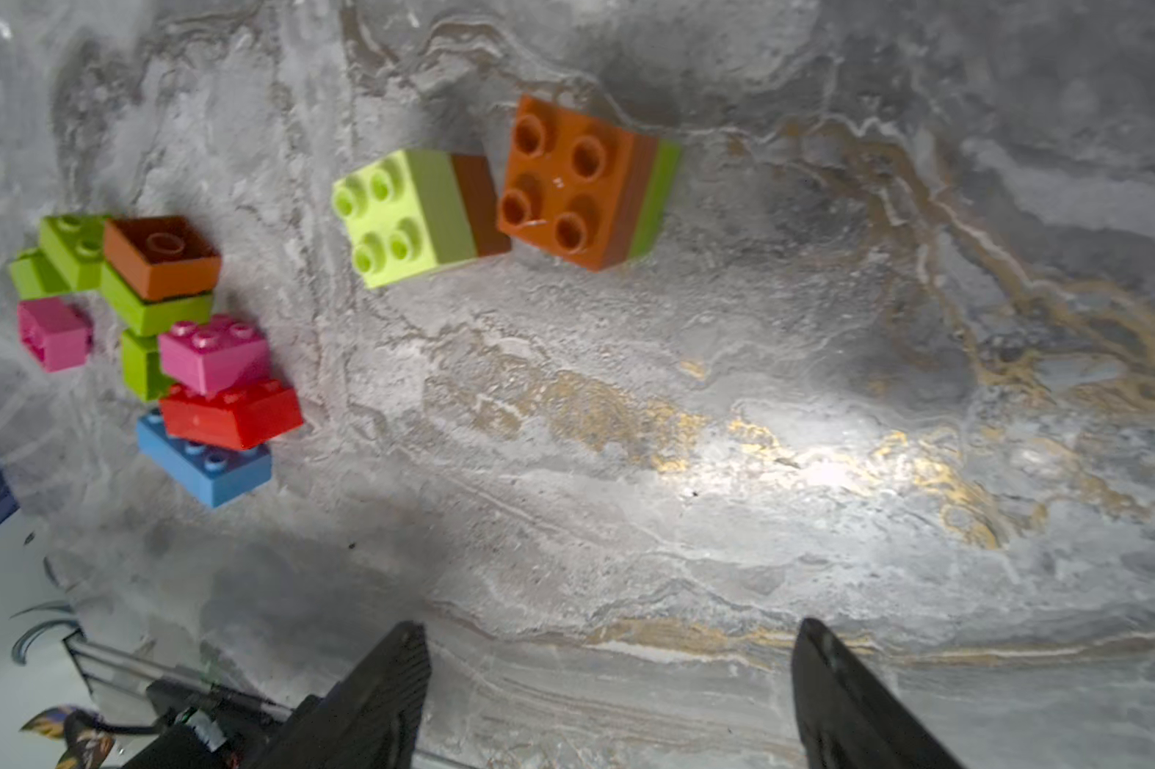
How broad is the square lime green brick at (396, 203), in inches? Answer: 1.4 inches
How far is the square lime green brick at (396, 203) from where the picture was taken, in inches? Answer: 5.6 inches
